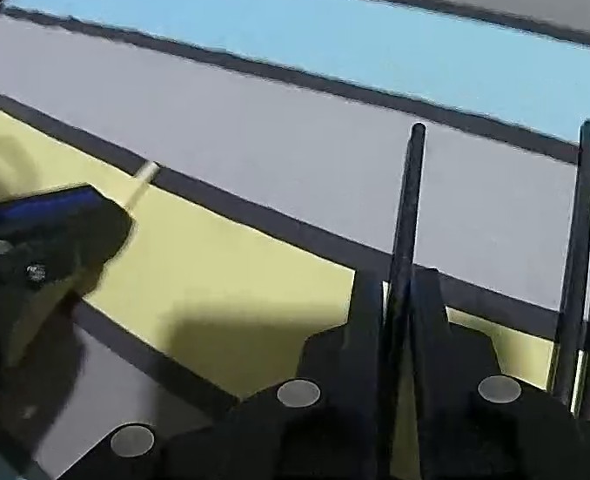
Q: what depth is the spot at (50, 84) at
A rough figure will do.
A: 21 centimeters
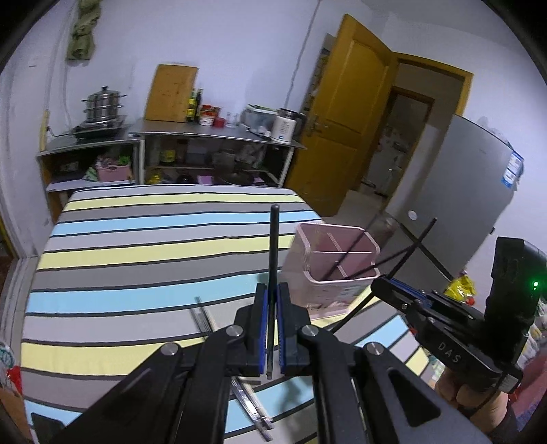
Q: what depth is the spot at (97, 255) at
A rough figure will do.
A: 30 centimeters
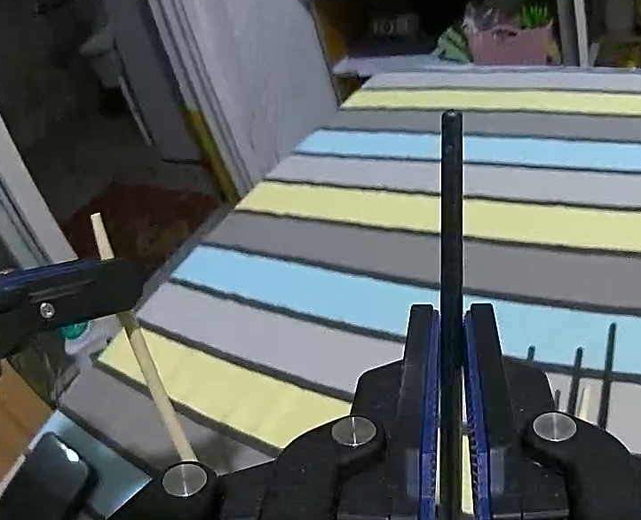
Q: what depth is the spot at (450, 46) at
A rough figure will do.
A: 130 centimeters
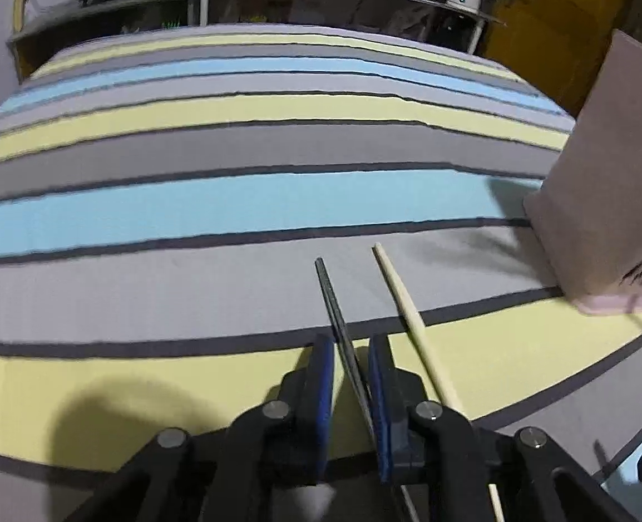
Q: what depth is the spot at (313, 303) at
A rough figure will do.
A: 14 centimeters
